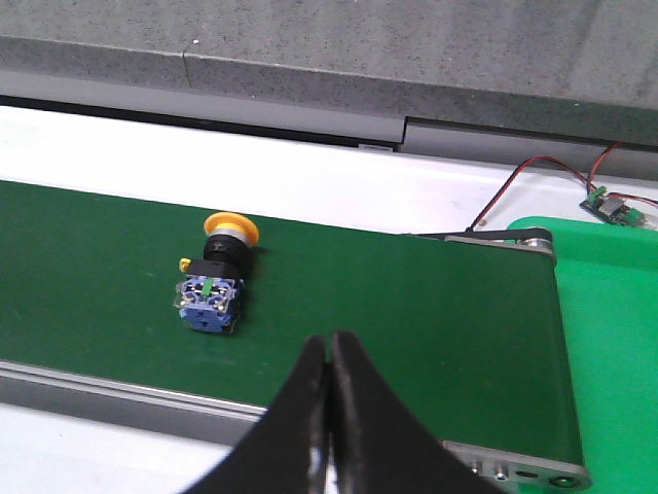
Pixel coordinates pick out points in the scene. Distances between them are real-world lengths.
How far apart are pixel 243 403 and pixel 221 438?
58mm

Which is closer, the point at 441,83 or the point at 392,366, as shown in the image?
the point at 392,366

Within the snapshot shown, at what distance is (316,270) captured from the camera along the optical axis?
35.8 cm

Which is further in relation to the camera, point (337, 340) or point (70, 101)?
point (70, 101)

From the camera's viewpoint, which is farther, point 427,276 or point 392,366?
point 427,276

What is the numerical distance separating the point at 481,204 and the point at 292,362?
0.281 metres

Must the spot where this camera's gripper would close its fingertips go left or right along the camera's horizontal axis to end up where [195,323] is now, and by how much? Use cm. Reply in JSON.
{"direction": "left", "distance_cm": 8.4}

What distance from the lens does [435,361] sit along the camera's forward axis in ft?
1.017

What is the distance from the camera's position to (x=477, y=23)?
56.4 cm

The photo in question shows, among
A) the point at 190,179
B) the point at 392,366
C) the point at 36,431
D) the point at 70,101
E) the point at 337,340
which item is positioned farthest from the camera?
the point at 70,101

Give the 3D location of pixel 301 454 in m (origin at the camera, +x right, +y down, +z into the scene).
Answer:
(-0.003, 0.029, 0.068)

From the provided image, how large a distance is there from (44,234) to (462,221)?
35.5 centimetres

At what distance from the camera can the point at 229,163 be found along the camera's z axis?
0.538 m

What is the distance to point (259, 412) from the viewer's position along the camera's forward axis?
0.290m

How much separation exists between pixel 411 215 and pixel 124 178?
0.291 m

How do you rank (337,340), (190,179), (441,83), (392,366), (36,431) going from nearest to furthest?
(337,340) < (392,366) < (36,431) < (441,83) < (190,179)

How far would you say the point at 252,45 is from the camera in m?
0.521

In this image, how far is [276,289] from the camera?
13.64 inches

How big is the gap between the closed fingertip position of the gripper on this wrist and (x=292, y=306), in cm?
22.3

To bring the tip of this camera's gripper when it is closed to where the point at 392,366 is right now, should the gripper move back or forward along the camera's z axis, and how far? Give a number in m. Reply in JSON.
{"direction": "forward", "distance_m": 0.192}

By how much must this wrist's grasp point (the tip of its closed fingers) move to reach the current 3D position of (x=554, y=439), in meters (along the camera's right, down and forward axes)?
(0.122, 0.079, 0.161)

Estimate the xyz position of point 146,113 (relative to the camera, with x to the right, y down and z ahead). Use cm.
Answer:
(-20.7, -14.0, 58.8)

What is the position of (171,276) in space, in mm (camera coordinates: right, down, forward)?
(-107, 29, 353)

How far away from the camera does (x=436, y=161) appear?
1.789 ft

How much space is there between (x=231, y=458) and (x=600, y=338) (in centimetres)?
40.1

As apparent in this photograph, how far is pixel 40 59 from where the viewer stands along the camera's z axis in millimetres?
536

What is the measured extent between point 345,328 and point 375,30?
0.361 m
